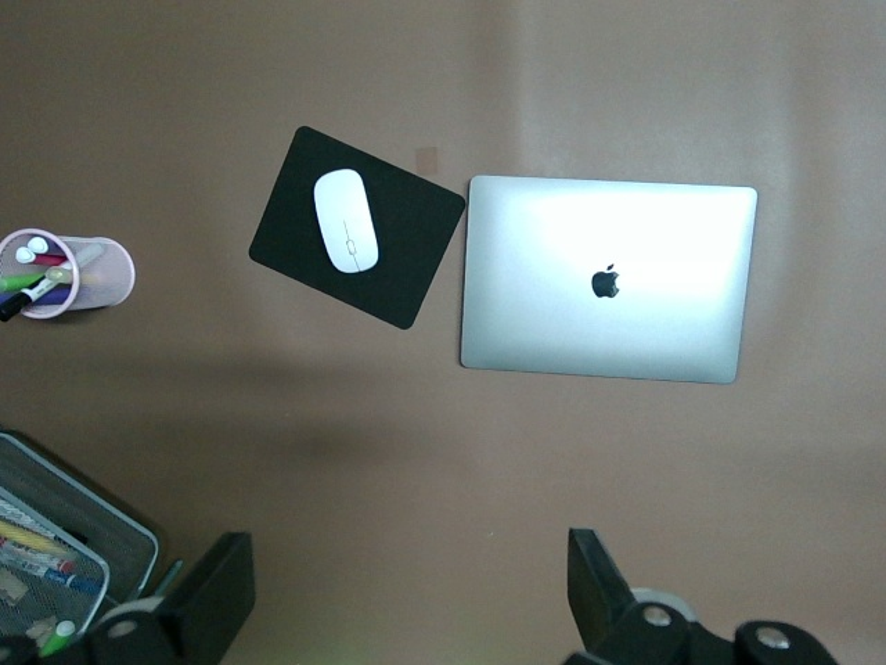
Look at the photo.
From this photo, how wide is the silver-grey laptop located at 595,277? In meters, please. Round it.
0.21 m

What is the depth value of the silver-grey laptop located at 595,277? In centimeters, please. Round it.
58 cm

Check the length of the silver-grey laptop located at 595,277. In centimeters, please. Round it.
30 cm

